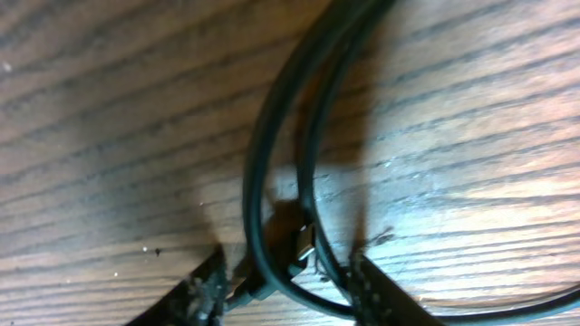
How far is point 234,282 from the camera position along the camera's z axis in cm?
10.2

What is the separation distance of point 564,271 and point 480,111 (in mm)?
73

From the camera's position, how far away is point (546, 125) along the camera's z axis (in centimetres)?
6.7

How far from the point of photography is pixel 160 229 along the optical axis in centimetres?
8.9

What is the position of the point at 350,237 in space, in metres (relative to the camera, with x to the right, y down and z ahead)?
(0.018, 0.022, 0.089)

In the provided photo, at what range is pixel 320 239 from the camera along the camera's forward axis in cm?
8.6

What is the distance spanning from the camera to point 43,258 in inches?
3.87

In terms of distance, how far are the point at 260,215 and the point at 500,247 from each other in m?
0.074

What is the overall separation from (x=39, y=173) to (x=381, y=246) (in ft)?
0.326

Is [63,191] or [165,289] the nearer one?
[63,191]

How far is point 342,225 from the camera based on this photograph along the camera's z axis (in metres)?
0.086

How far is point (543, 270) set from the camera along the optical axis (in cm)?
9.6

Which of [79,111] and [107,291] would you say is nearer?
[79,111]

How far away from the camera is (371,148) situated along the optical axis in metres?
0.071

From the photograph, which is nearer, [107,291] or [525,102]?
[525,102]

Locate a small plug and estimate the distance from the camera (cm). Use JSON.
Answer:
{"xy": [304, 244], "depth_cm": 8.4}

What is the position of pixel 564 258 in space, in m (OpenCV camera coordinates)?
(0.086, 0.030, 0.092)
